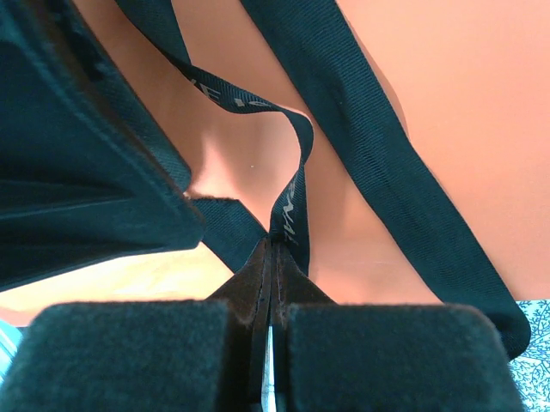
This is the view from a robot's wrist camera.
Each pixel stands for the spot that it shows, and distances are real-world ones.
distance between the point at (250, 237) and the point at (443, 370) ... 123 mm
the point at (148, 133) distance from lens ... 113 mm
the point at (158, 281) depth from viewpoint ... 173 mm
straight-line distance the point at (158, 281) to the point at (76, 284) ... 50 mm
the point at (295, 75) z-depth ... 123 mm
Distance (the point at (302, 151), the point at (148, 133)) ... 55 mm
